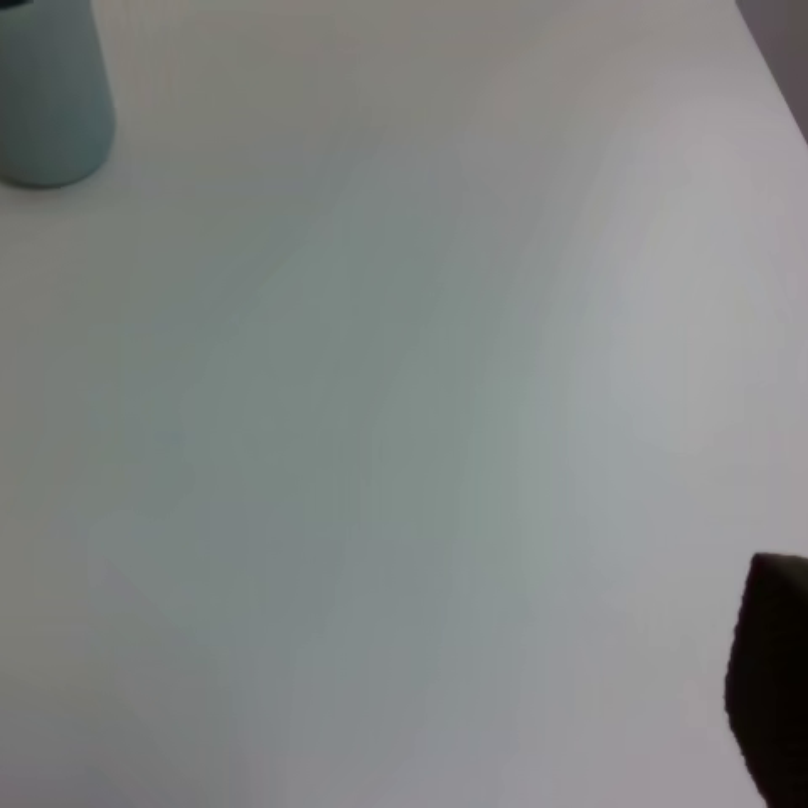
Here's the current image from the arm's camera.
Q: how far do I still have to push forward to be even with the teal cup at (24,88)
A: Around 351 mm
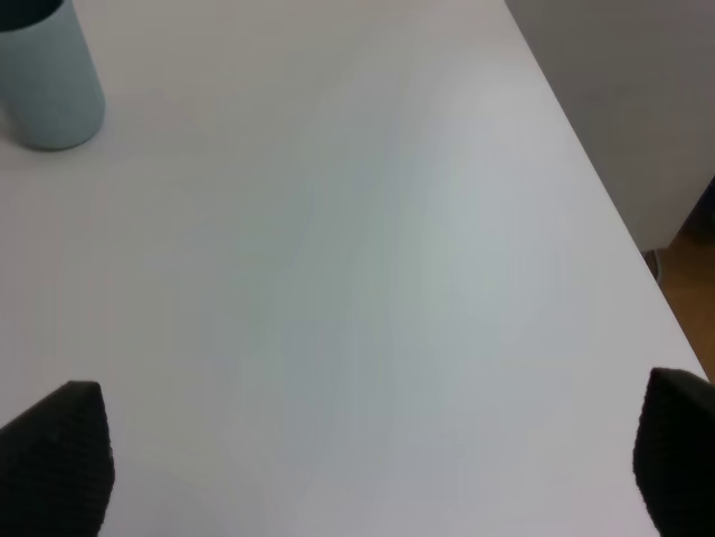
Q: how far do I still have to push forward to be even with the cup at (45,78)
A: Around 334 mm
